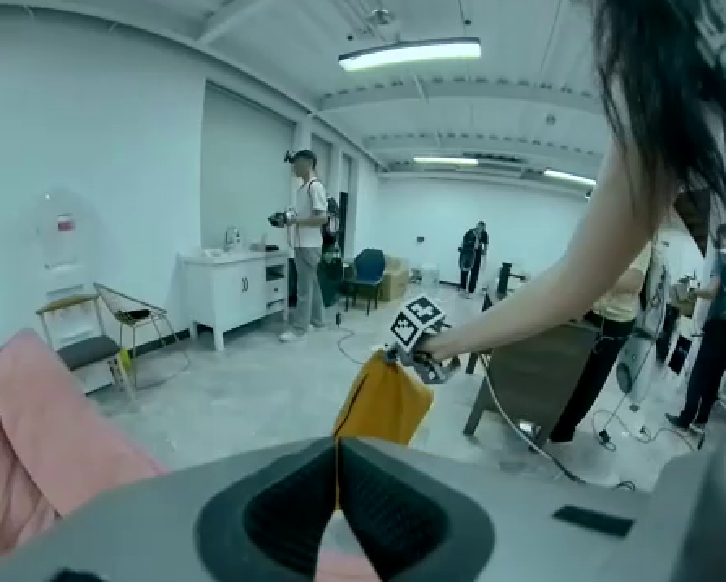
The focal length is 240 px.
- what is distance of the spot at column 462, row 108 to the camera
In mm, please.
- Its depth is about 2894mm.
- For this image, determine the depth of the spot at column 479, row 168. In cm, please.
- Looks like 447.3cm.
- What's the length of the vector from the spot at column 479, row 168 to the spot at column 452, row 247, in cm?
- Around 169.4cm, point to point.
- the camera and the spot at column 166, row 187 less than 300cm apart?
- yes
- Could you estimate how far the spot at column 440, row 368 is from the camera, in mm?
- Maybe 450mm.
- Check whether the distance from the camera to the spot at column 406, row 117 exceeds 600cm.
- no
